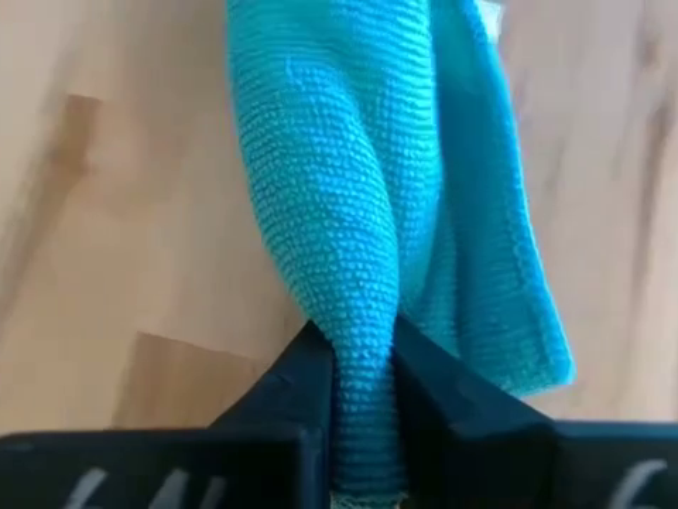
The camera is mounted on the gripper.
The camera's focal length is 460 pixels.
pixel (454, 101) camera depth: 10.8 cm
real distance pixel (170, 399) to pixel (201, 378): 0.9 cm
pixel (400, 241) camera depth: 10.0 cm
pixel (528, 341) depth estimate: 9.7 cm
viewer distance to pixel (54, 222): 11.1 cm
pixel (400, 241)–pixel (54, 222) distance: 8.6 cm
